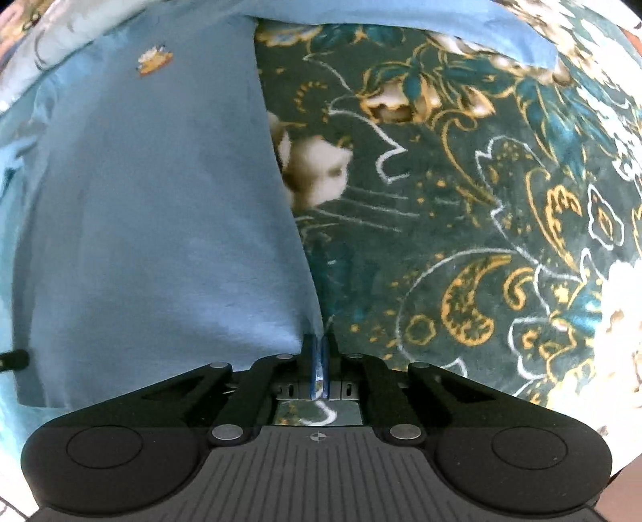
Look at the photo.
farther item, the spot at pixel x=389, y=326 vs the spot at pixel x=315, y=467	The spot at pixel x=389, y=326
the spot at pixel x=425, y=351 camera range	16cm
the spot at pixel x=123, y=346 depth (from camera)	17cm
closer to camera (the spot at pixel x=384, y=58 vs the spot at pixel x=567, y=312)	The spot at pixel x=567, y=312
distance from camera to the spot at pixel x=304, y=304	16cm
d(the spot at pixel x=425, y=351, the spot at pixel x=304, y=304)	7cm
